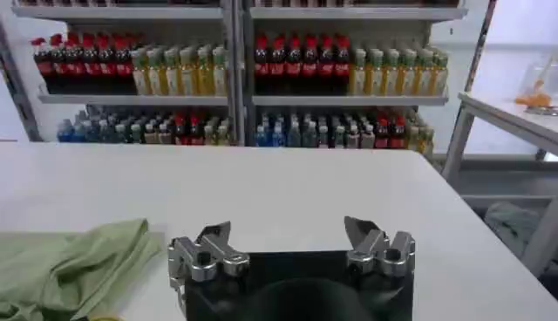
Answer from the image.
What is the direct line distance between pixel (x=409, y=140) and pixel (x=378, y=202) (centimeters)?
It's about 103.2 centimeters.
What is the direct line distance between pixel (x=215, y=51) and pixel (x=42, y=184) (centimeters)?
It's about 94.9 centimeters.
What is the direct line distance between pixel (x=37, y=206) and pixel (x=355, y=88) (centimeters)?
It's about 119.3 centimeters.
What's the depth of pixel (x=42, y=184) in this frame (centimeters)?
Close to 51.0 centimeters.
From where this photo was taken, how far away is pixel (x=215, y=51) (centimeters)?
Roughly 127.9 centimeters.
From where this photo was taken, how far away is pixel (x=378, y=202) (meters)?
Roughly 0.476 meters from the viewpoint.
